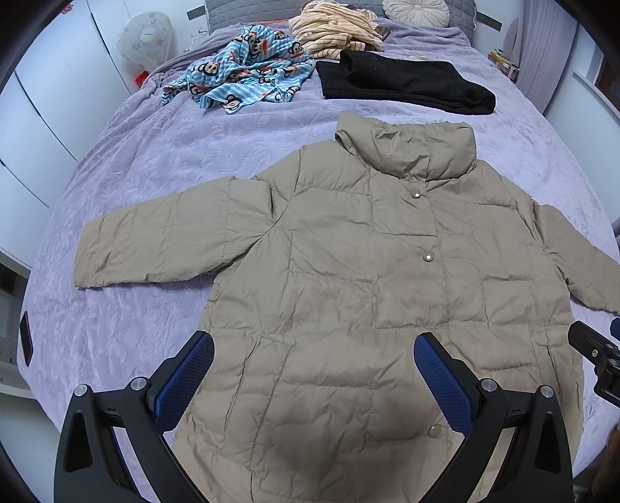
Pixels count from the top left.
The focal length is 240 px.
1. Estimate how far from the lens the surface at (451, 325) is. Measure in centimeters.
23.5 cm
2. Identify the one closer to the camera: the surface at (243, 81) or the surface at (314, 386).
the surface at (314, 386)
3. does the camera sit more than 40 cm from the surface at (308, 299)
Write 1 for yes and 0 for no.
0
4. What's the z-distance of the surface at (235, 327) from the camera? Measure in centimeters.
25.7 cm
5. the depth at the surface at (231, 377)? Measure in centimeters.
22.7 cm
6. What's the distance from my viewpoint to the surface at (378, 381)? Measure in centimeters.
20.6 cm
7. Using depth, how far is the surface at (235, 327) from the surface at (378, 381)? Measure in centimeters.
16.6 cm
